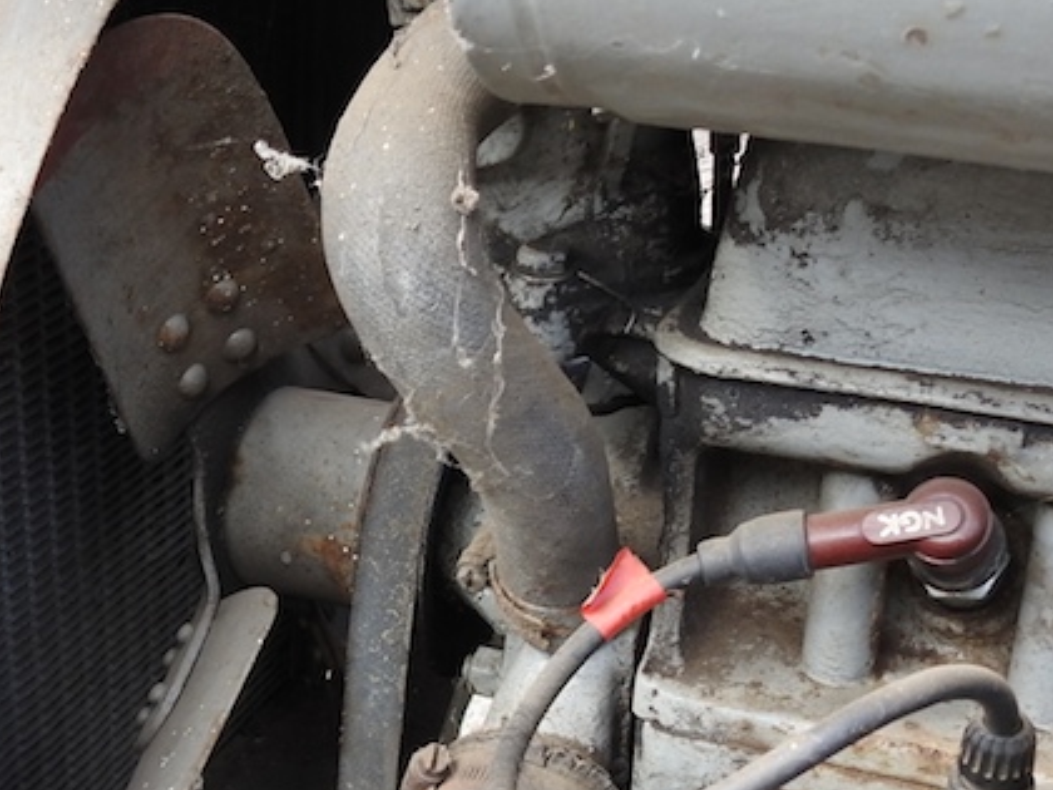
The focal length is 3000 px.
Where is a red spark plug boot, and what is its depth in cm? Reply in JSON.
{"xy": [921, 540], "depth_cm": 61.1}
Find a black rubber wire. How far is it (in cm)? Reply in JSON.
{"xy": [740, 778], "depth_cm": 58.3}
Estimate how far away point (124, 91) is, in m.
0.710
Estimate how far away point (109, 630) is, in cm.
78.7
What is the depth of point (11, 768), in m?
0.750
